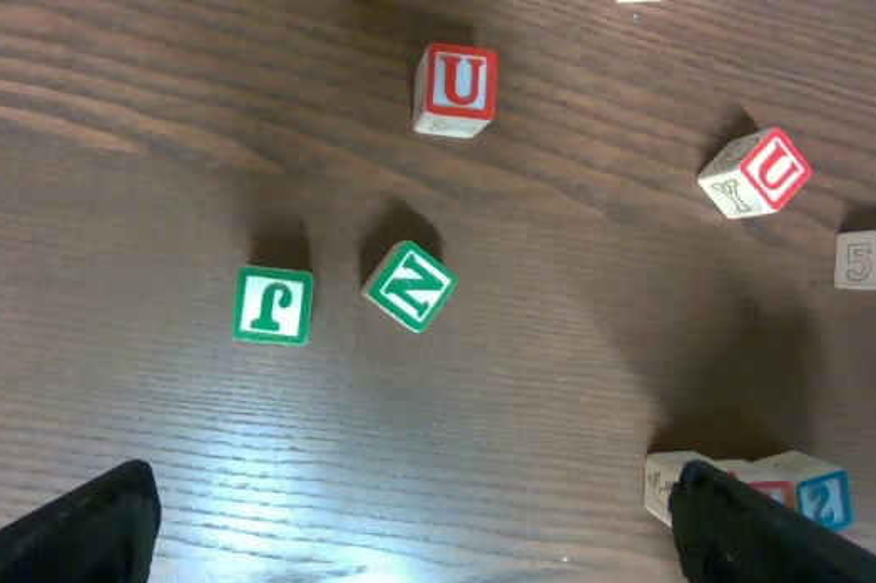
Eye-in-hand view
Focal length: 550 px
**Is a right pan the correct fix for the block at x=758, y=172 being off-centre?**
yes

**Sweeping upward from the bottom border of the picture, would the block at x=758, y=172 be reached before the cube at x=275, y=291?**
no

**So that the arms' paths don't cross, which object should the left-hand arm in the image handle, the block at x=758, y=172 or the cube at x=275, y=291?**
the cube

